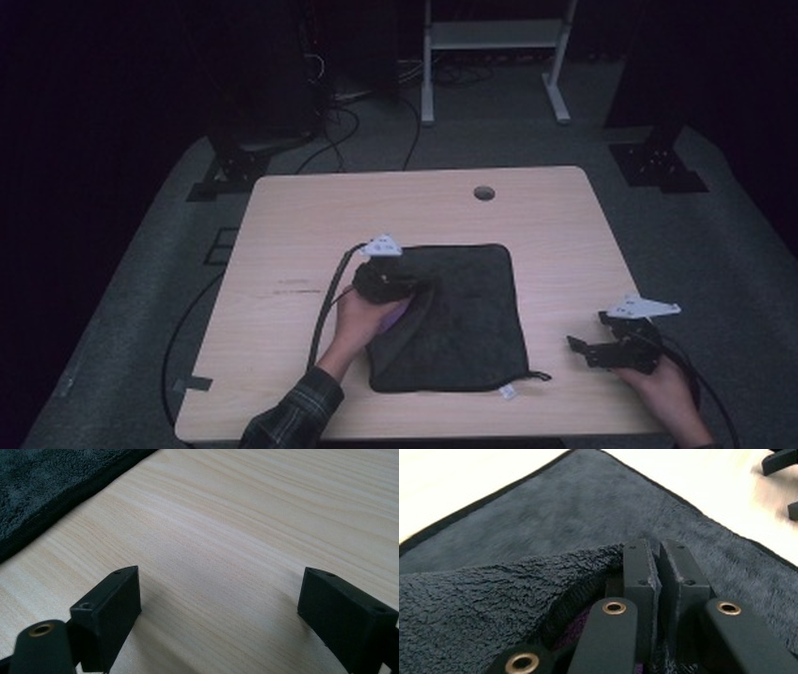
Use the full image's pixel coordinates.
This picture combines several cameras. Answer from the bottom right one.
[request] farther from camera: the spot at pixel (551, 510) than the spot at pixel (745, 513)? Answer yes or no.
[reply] no
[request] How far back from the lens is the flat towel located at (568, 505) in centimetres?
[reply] 22.9 centimeters
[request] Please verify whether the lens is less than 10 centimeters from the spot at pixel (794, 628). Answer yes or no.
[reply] no
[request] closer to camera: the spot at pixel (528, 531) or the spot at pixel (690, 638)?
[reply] the spot at pixel (690, 638)
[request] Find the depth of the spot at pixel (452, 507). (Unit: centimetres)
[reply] 21.5 centimeters
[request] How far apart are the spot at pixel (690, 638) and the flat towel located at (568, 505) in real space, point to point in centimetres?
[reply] 17.1 centimeters
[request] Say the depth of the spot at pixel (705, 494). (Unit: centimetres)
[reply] 28.7 centimeters
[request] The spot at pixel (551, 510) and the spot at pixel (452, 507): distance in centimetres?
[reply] 6.9 centimeters
